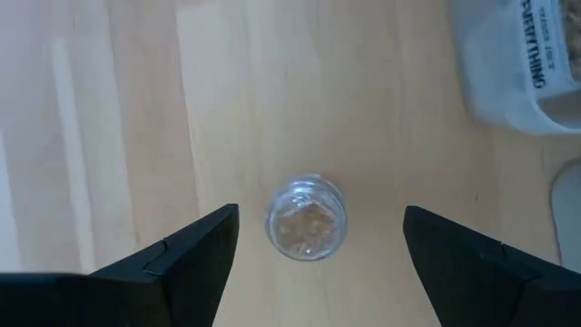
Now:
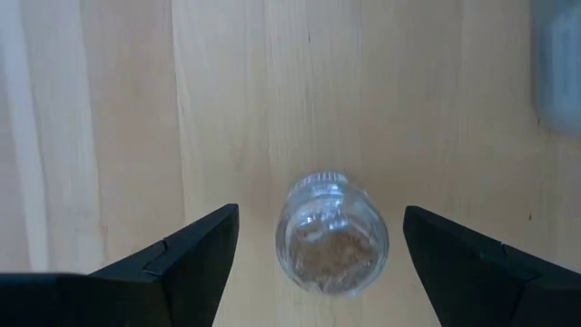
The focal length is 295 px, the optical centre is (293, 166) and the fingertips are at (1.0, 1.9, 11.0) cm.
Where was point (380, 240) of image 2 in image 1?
[339, 214]
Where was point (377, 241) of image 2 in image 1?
[336, 215]
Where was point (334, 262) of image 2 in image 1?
[305, 232]
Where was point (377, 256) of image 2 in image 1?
[336, 225]
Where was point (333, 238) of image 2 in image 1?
[303, 214]
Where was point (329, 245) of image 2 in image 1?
[300, 220]
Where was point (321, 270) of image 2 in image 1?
[297, 238]
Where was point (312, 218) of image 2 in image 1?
[288, 201]
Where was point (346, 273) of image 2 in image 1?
[315, 239]
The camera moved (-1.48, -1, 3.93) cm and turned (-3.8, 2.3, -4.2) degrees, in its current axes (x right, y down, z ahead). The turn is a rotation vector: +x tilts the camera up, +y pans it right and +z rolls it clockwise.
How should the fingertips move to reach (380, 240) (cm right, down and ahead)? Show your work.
In image 1: (339, 214)
Lens distortion: small
Corrected for the turn = (339, 214) rotated by (3.8, -2.3, 4.2) degrees = (324, 197)
Disparity in x = 324 − 380 = -56 px
Pixels from centre = 324 − 293 = 31 px
Depth = (focal length × move right − pixels from centre × move ahead) / disparity = (295 × (-1.48) − 31 × 3.93) / (-56) = (-436.6 − 121.83) / (-56) = -558.43 / (-56) = 10.0 cm
Right of the camera = (x − centre x) × depth / focal length = (380 − 293) × 10.0 / 295 = 2.9 cm
Down from the camera = (y − centre y) × depth / focal length = (240 − 166) × 10.0 / 295 = 2.5 cm
Offset = (right, down, depth) − fingertips = (2.9, 2.5, 10.0) − (1.0, 1.9, 11.0) = (1.9, 0.6, -1.0) cm
If I closed now, would that point be between the fingertips? yes
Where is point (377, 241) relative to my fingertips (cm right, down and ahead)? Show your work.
In image 1: (336, 215)
Lens distortion: small
Corrected for the turn = (336, 215) rotated by (3.8, -2.3, 4.2) degrees = (321, 197)
Disparity in x = 321 − 377 = -56 px
Pixels from centre = 321 − 293 = 28 px
Depth = (focal length × move right − pixels from centre × move ahead) / disparity = (295 × (-1.48) − 28 × 3.93) / (-56) = (-436.6 − 110.04) / (-56) = -546.64 / (-56) = 9.8 cm
Right of the camera = (x − centre x) × depth / focal length = (377 − 293) × 9.8 / 295 = 2.8 cm
Down from the camera = (y − centre y) × depth / focal length = (241 − 166) × 9.8 / 295 = 2.5 cm
Offset = (right, down, depth) − fingertips = (2.8, 2.5, 9.8) − (1.0, 1.9, 11.0) = (1.8, 0.6, -1.2) cm
If I closed now, would that point be between the fingertips? yes
